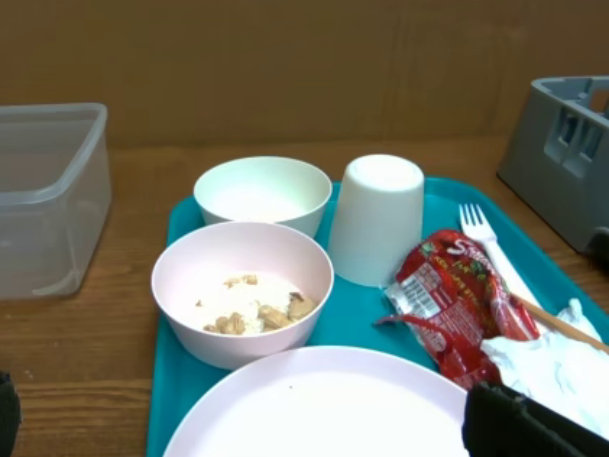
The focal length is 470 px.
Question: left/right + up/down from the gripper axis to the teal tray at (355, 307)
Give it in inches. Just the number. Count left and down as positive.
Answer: [-3, 5]

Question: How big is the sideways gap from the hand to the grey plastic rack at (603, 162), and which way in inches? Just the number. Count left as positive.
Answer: -11

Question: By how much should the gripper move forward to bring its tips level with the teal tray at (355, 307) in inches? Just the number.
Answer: 8

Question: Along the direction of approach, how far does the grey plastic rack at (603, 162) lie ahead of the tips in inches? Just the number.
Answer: 12

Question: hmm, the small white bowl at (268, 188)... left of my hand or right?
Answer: right

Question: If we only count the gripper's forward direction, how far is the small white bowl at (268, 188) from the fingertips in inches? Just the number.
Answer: 14

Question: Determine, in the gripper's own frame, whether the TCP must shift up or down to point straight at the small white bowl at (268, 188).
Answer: down

